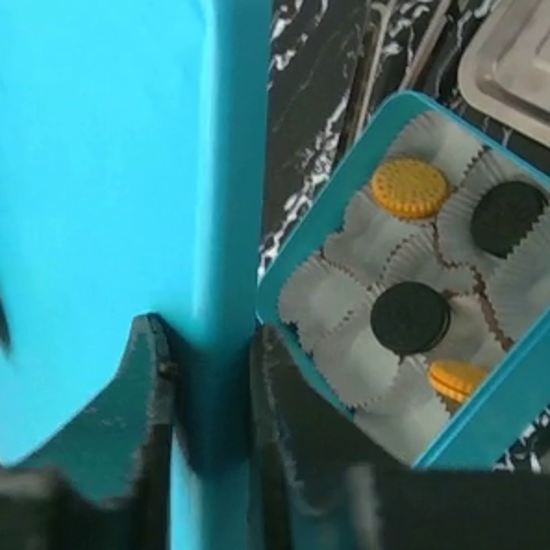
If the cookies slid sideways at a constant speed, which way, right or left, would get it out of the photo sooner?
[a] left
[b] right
[b]
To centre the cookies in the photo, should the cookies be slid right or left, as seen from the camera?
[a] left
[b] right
[a]
